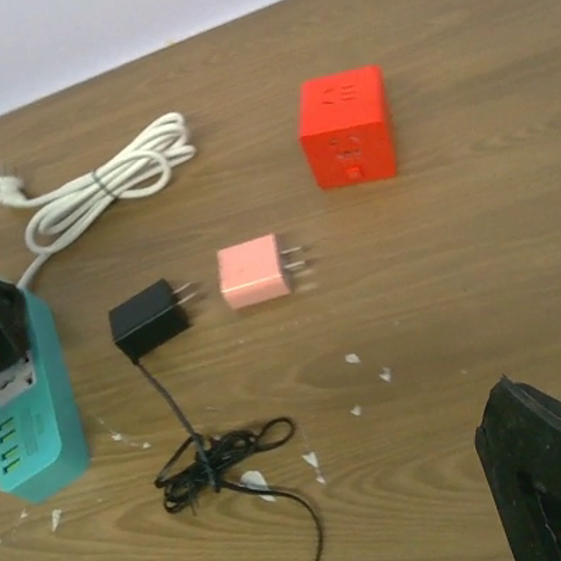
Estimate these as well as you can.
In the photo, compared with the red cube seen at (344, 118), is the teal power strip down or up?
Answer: Down
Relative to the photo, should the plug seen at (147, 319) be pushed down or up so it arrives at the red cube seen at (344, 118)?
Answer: Up
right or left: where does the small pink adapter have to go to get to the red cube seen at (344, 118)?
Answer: Right
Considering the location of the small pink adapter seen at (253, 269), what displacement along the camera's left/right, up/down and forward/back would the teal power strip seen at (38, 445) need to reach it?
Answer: 13.7 cm right, 11.0 cm up, 2.1 cm forward
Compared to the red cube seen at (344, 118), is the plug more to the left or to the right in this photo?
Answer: Left
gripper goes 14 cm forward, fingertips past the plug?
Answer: Nope
